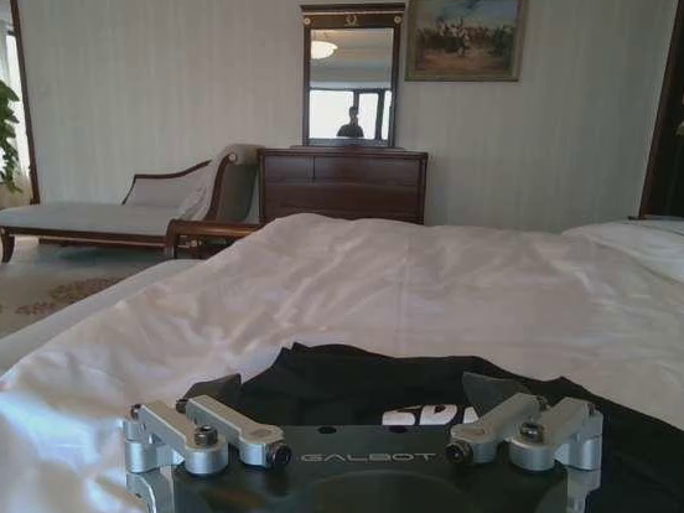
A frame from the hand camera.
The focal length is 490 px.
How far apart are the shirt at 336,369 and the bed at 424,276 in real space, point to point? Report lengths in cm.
Straight line: 56.1 cm.

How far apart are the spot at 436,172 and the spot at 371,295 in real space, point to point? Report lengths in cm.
Straight line: 290.8 cm.

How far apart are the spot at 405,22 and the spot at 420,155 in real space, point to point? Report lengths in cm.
Straight line: 101.0 cm.

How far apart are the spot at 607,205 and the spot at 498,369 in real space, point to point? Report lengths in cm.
Straight line: 343.2 cm.

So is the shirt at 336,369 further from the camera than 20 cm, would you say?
yes

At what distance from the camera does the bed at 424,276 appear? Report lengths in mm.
I'd say 1048 mm.

